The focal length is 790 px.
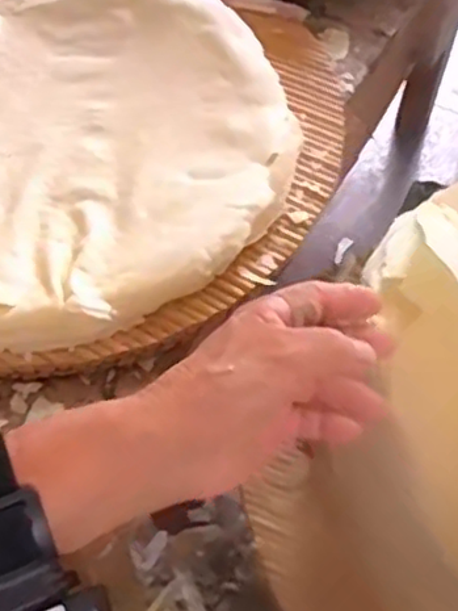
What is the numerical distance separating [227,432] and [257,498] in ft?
0.920

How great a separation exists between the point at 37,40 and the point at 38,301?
25.4 centimetres

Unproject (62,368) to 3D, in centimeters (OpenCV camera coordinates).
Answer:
(-9.7, 3.6, 45.7)

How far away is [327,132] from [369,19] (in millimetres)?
158

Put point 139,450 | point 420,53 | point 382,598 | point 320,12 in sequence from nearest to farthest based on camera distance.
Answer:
point 139,450 → point 382,598 → point 320,12 → point 420,53

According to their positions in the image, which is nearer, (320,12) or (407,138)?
(320,12)

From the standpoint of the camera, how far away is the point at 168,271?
46.5cm

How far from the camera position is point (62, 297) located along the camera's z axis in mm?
448

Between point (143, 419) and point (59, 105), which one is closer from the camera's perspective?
point (143, 419)

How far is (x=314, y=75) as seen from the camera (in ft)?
1.973

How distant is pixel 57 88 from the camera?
0.570m

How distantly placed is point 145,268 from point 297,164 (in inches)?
5.46

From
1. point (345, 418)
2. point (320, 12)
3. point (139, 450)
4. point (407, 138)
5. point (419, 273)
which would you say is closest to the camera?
point (139, 450)

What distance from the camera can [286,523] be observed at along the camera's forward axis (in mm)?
600

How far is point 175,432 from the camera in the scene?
34.4cm

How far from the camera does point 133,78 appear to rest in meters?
0.574

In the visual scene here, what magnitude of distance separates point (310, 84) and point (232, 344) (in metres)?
0.302

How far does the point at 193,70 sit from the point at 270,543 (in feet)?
1.139

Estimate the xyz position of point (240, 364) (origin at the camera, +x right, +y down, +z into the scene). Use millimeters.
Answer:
(5, 26, 358)

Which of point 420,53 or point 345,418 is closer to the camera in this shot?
point 345,418

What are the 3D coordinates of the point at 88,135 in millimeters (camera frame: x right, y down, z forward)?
(-99, -120, 542)

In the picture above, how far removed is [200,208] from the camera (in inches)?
19.30

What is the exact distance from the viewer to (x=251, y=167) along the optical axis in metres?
0.513
